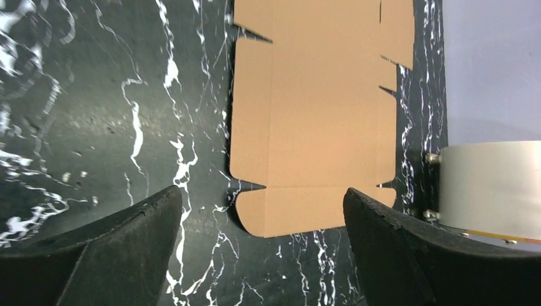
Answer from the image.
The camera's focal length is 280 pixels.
Compared with the jaws, the cardboard located at (314, 123) is off to the right.
The forward distance from the fingertips along the tool axis to the cardboard located at (314, 123) is 0.203 meters.
